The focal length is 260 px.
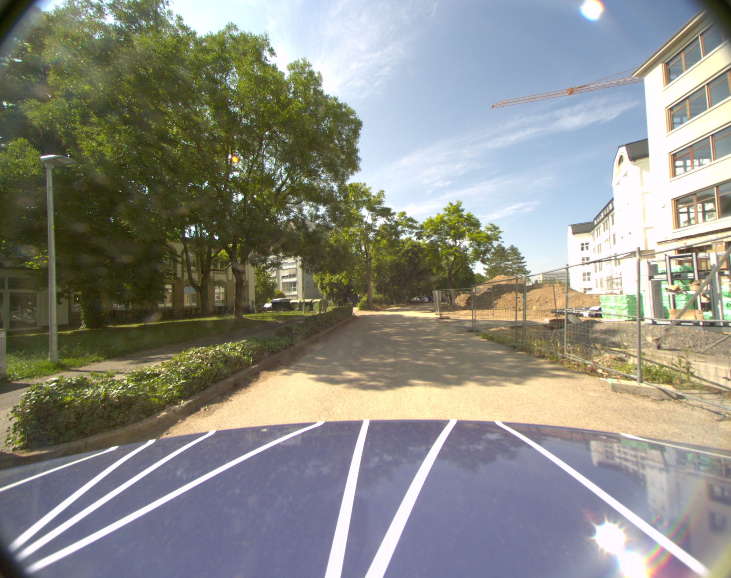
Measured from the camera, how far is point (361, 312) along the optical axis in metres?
27.6

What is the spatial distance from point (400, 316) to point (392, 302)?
23.9m

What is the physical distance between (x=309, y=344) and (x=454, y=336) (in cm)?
560

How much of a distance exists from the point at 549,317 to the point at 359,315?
1403 cm

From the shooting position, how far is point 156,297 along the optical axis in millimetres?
12297

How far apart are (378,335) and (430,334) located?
2229 mm

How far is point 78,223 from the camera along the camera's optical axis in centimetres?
870

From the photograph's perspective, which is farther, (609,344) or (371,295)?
(371,295)

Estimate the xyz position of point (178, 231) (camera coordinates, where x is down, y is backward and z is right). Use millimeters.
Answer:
(-1791, -7656, -5635)

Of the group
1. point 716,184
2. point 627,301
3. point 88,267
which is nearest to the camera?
point 88,267

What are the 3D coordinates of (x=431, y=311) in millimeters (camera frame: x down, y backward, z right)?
(1858, -24697, 6171)

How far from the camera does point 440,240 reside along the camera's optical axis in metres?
30.4

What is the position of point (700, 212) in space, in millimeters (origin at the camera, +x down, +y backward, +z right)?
(-6739, -21966, 28590)

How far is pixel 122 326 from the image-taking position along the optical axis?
55.3ft

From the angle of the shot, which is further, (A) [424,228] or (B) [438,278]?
(B) [438,278]

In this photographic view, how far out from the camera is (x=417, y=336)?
34.1 feet

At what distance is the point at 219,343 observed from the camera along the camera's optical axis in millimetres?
9045

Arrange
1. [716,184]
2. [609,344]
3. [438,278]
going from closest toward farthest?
[609,344]
[716,184]
[438,278]

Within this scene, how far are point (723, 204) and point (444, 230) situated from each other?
2284cm

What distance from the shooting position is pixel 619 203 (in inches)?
1400

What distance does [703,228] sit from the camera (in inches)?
744

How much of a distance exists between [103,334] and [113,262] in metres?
3.75

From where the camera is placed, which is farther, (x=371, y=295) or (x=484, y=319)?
(x=371, y=295)
